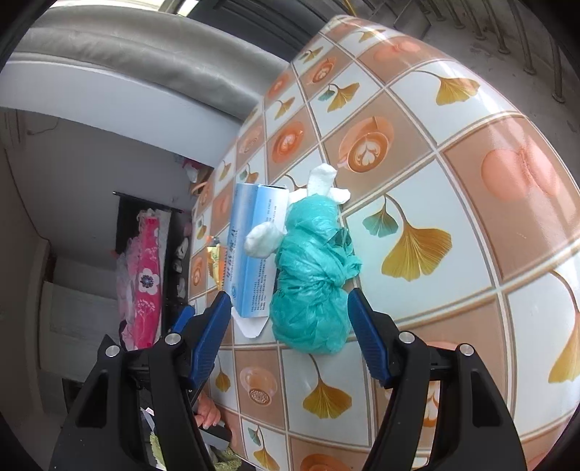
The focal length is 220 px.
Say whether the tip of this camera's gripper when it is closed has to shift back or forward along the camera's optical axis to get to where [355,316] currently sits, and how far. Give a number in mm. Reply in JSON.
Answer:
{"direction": "back", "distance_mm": 27}

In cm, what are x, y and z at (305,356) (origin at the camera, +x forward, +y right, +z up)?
(18.0, 1.6, -10.4)

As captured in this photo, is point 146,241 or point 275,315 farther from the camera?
point 146,241

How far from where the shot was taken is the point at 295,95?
0.309 meters

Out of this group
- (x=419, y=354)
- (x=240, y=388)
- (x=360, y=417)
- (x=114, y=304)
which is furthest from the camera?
(x=114, y=304)

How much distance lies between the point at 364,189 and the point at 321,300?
3.93 inches

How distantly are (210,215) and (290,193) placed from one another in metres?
0.293

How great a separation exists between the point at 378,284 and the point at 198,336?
122 millimetres

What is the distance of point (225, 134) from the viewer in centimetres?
86.5

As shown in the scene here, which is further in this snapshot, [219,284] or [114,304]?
[114,304]

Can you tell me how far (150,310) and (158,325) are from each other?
149mm

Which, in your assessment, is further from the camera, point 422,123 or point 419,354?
point 422,123

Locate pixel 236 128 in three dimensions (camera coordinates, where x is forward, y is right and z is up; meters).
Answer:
(0.850, -0.221, 0.476)

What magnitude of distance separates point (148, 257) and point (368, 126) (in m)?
2.211

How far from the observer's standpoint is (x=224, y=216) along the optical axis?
0.389 metres

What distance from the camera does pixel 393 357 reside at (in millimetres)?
67

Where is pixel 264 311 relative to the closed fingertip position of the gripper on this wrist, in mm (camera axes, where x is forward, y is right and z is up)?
(85, -25, -34)

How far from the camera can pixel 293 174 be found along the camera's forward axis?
257 millimetres

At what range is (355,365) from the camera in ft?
0.467

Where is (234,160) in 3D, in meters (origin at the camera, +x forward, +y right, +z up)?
(0.428, -0.110, 0.164)

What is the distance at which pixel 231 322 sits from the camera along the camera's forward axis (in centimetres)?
28.8

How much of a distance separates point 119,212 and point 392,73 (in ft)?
9.378

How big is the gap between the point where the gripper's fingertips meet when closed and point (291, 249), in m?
0.031

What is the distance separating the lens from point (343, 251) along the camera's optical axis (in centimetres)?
13.2

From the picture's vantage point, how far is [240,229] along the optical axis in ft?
0.718

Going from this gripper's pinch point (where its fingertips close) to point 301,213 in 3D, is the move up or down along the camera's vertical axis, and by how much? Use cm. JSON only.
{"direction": "up", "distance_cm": 5.3}

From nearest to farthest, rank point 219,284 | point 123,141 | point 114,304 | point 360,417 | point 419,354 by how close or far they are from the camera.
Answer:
point 419,354 < point 360,417 < point 219,284 < point 123,141 < point 114,304
